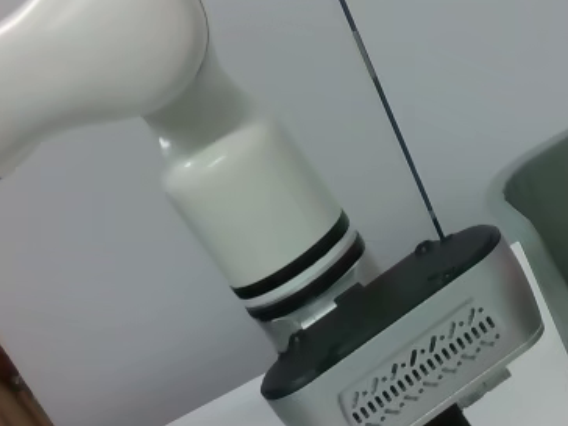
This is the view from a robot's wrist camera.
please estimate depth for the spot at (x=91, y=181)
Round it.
About 78 centimetres.
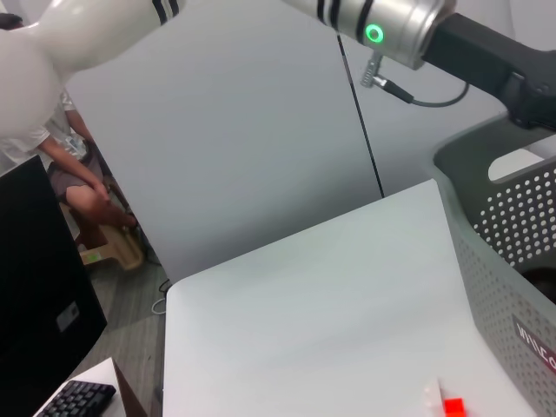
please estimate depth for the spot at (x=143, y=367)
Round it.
About 180 centimetres.
